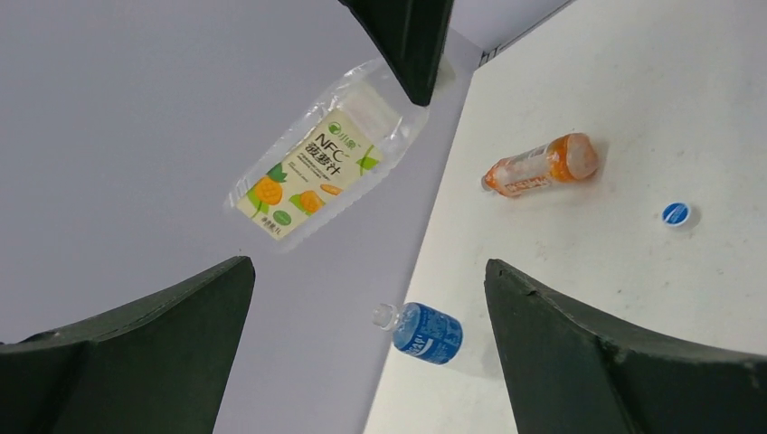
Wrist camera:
To slide the blue-labelled bottle at (x=427, y=332) away from the blue bottle cap at (x=677, y=210), which way should I push it, right or left, from the camera's view? Left.
Which is nearer the left edge of the frame, the blue bottle cap at (x=677, y=210) or the blue-labelled bottle at (x=427, y=332)? The blue-labelled bottle.
